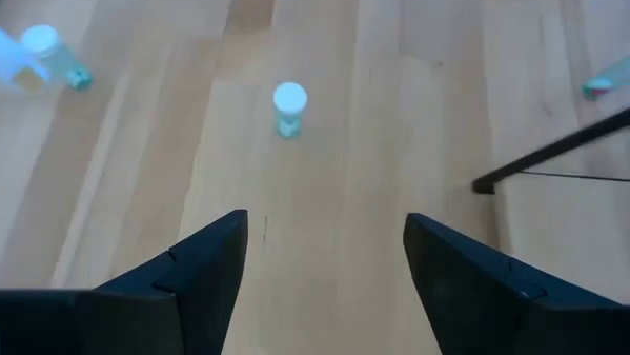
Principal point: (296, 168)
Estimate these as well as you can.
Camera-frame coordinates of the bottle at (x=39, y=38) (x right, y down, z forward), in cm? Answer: -21.2, -10.7, 27.7
